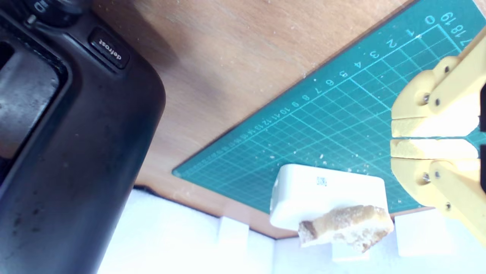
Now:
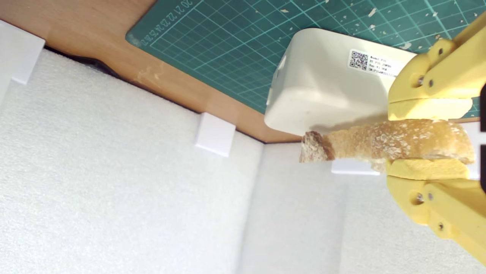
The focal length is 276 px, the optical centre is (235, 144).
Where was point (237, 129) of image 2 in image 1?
[250, 228]
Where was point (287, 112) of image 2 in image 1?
[284, 215]
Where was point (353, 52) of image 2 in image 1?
[317, 176]
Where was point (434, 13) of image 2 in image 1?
[356, 155]
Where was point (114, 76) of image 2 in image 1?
[156, 195]
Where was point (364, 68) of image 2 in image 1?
[326, 185]
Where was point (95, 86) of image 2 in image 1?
[143, 205]
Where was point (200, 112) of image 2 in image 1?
[219, 217]
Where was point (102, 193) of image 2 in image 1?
out of view
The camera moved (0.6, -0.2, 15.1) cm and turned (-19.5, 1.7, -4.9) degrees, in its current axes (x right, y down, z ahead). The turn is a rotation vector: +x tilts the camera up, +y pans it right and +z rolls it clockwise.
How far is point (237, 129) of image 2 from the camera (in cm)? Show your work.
Match in image 1: (250, 228)
Lens distortion: small
Corrected for the turn = (250, 228) rotated by (19.5, -1.7, 4.9) degrees = (238, 132)
Disparity in y = 132 - 129 = 3 px, too small to triangulate
Depth by eye ~ 59.7 cm
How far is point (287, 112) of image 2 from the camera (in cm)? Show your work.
Match in image 1: (284, 215)
Lens distortion: small
Corrected for the turn = (284, 215) rotated by (19.5, -1.7, 4.9) degrees = (272, 123)
Disparity in x = 272 - 287 = -15 px
Pixels from centre = 272 - 235 = 37 px
Depth = (focal length * move right - pixels from centre * move ahead) / disparity = (276 * 0.6 - 37 * 15.1) / (-15) = (165.6 - 558.7) / (-15) = -393.1 / (-15) = 26.2 cm
